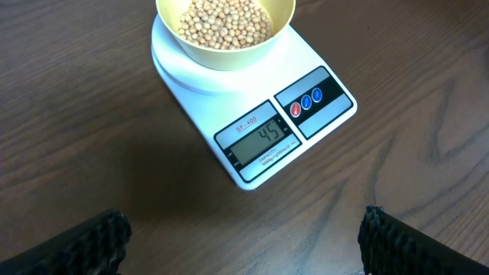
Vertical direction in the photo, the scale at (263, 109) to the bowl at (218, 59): up.
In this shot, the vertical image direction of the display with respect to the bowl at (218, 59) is down.
